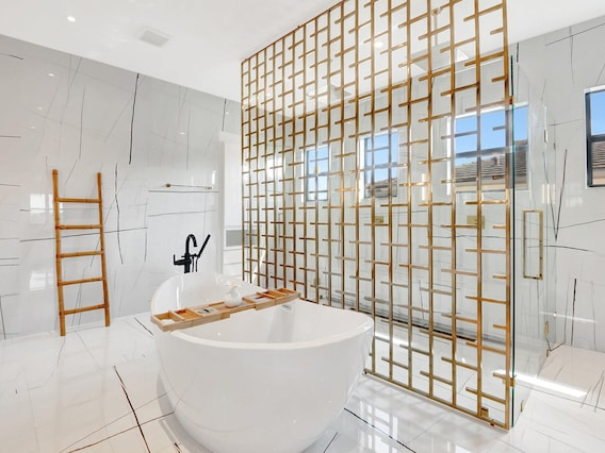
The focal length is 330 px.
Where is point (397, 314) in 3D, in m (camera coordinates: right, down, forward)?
(0.97, 0.89, 3.37)

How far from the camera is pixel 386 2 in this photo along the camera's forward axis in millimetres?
2396

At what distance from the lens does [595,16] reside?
2.58 metres

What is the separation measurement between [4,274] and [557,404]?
14.6 feet

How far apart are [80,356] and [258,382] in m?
2.28

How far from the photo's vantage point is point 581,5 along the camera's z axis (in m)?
2.42

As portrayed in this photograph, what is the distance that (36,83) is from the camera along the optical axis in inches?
129

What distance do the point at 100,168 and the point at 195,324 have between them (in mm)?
2630

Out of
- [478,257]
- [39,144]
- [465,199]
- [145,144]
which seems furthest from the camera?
[145,144]

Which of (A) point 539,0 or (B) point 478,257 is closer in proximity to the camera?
(B) point 478,257

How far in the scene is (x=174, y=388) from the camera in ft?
5.21

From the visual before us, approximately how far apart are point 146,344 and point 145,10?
276 cm

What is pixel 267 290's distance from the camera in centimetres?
254

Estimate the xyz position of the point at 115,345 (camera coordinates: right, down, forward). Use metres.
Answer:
(-1.67, 1.06, 3.06)

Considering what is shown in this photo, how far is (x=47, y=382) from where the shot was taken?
238 centimetres

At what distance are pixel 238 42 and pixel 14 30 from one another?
1852 millimetres

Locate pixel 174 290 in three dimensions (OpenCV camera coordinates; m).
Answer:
(-1.07, 0.54, 2.85)

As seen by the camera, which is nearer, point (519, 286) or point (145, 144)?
point (519, 286)

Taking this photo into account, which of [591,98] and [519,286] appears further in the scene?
[591,98]

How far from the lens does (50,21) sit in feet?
9.10

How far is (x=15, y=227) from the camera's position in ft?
10.5

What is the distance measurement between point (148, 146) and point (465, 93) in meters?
3.37

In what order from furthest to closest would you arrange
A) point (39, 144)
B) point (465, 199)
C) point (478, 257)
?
1. point (39, 144)
2. point (465, 199)
3. point (478, 257)
